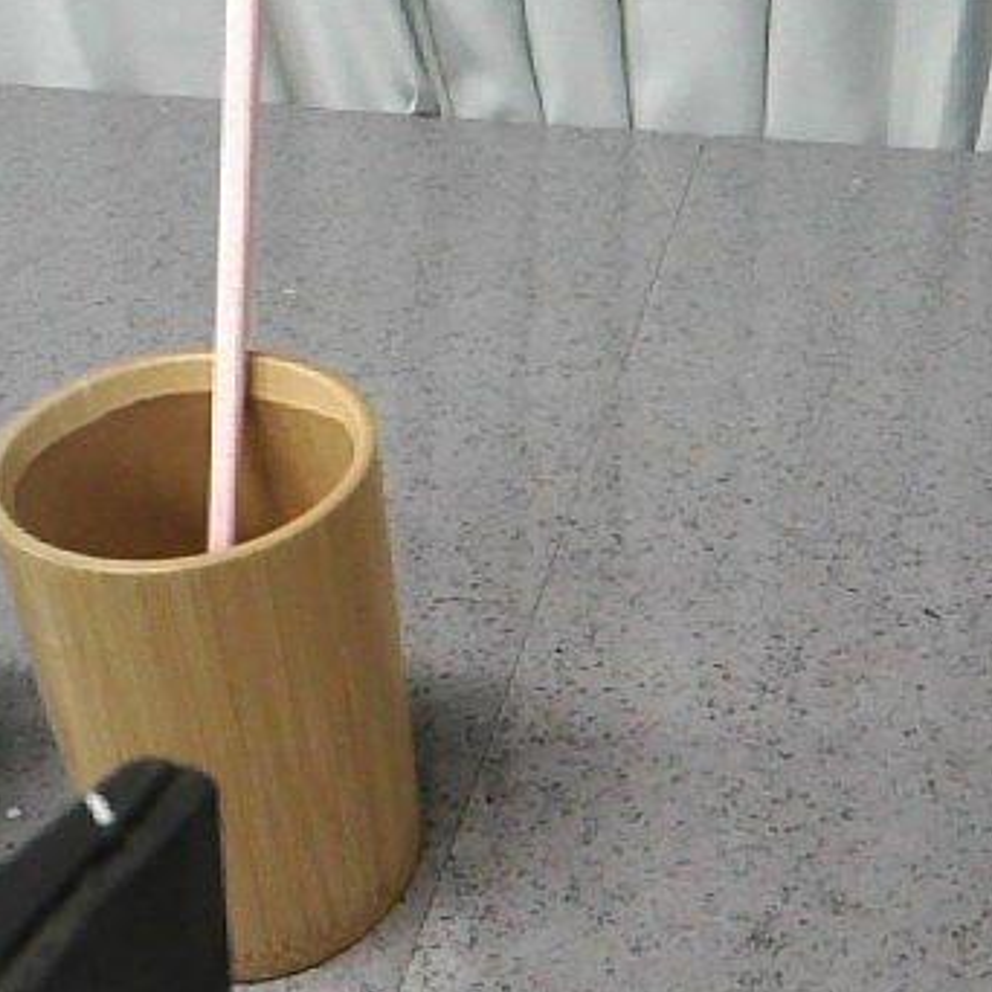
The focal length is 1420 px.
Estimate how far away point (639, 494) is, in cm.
50.4
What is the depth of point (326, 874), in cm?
33.6
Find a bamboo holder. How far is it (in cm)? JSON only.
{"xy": [245, 665], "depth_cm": 29.2}
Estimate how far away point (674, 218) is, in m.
0.68
